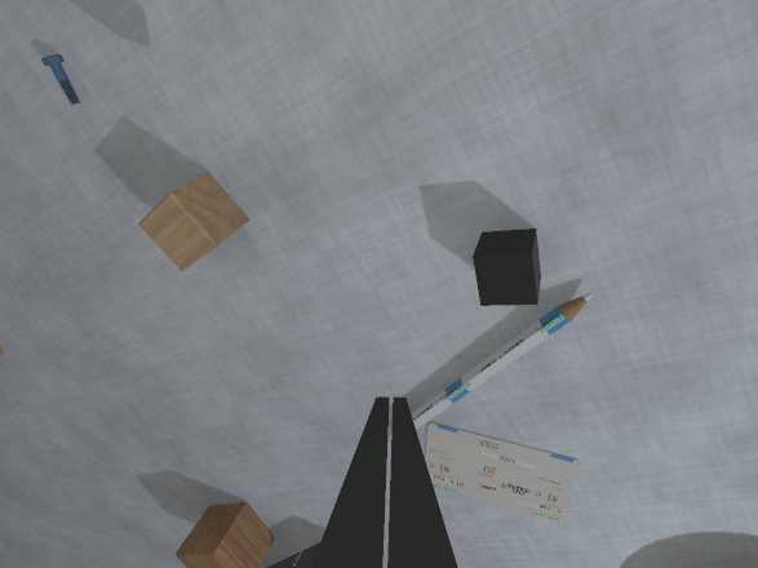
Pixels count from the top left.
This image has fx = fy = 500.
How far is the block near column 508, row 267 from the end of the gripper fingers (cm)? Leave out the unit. 8.3
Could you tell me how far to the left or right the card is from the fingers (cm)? right by 5.9
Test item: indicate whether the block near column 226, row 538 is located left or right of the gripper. left
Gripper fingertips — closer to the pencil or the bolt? pencil
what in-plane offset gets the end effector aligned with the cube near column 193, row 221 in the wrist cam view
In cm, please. left by 9.3 and up by 1.8
